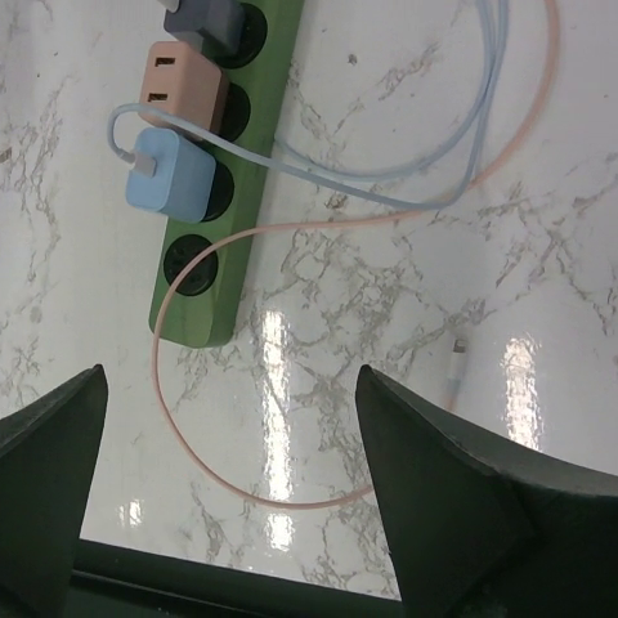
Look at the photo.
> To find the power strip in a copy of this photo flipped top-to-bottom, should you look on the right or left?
left
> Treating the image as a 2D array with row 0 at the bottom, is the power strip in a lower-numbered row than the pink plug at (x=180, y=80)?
yes
